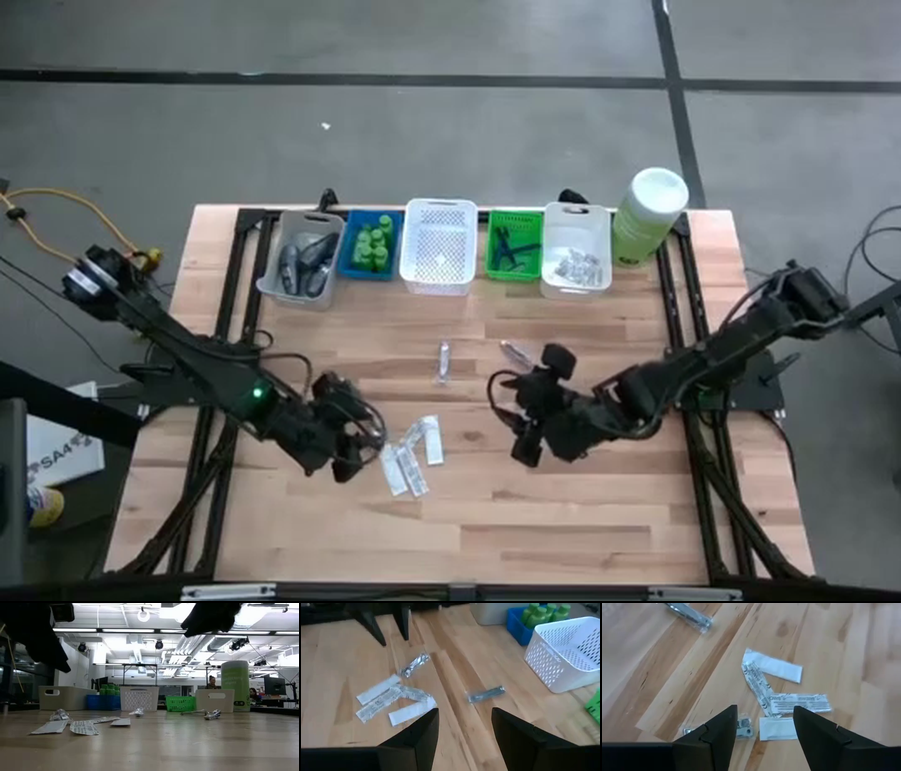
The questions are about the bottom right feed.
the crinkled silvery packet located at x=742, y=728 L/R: left
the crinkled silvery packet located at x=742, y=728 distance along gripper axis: 0.06 m
